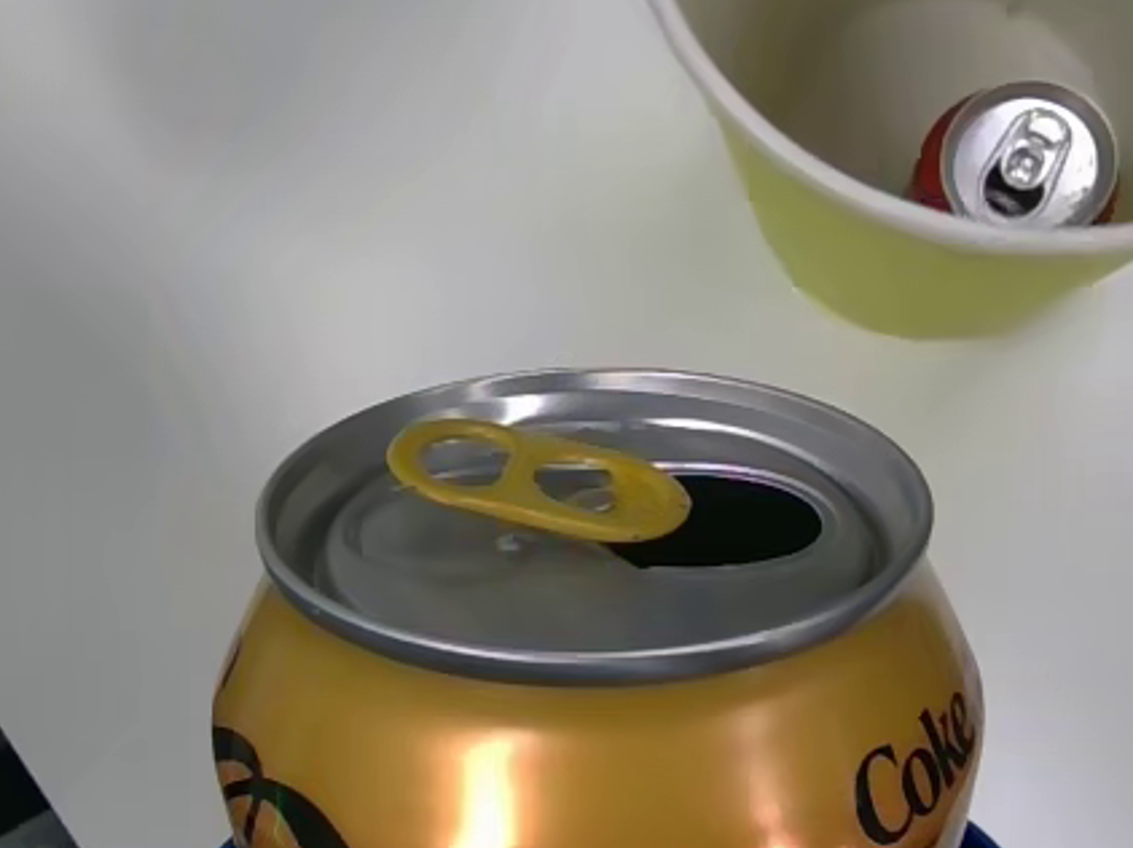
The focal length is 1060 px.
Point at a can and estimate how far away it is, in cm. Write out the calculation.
Pixel: (1037, 156)
Edges: (924, 139), (1115, 167)
Size in the image = sqrt((1115 - 924)**2 + (167 - 139)**2) = 193 px
Real size ~ 7.3 cm
Distance = focal length * real size / size in the image = 1060 * 7.3 / 193 = 40.1 cm
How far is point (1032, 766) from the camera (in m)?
0.45
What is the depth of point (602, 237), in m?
0.50
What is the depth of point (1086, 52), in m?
0.43
